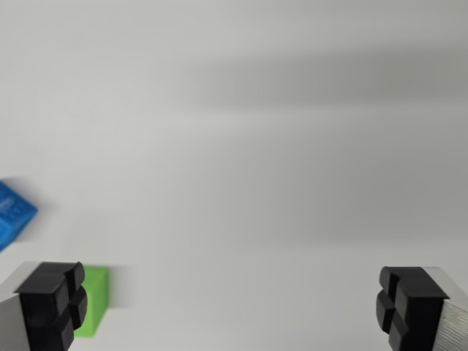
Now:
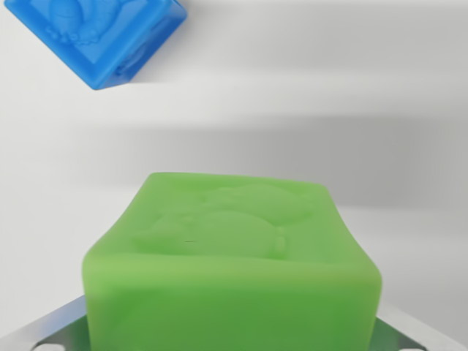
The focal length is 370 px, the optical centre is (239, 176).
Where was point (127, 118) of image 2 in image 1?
[14, 260]
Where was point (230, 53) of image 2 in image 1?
[62, 225]
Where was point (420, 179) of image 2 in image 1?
[175, 278]
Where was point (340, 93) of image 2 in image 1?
[123, 239]
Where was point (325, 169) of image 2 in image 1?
[124, 277]
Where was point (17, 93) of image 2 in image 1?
out of view
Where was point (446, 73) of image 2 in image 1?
[174, 226]
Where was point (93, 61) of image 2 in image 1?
out of view
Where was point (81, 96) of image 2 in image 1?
out of view
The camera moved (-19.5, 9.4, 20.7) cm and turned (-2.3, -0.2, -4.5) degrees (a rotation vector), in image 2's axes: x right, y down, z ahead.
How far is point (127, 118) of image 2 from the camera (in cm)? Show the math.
Match in image 1: (14, 260)
Lens distortion: small
With the camera's turn undone = (14, 260) rotated by (2.3, 0.2, 4.5) degrees = (12, 227)
Disparity in x = 12 − 127 = -115 px
Pixels from centre = 12 − 239 = -227 px
Depth = (focal length × move right − pixels from centre × move ahead) / disparity = (370 × (-19.5) − (-227) × 20.7) / (-115) = (-7215 − (-4698.9)) / (-115) = -2516.1 / (-115) = 21.9 cm
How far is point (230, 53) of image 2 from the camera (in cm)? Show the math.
Match in image 1: (62, 225)
Lens distortion: small
With the camera's turn undone = (62, 225) rotated by (2.3, 0.2, 4.5) degrees = (62, 196)
Disparity in x = 62 − 230 = -168 px
Pixels from centre = 62 − 239 = -177 px
Depth = (focal length × move right − pixels from centre × move ahead) / disparity = (370 × (-19.5) − (-177) × 20.7) / (-168) = (-7215 − (-3663.9)) / (-168) = -3551.1 / (-168) = 21.1 cm
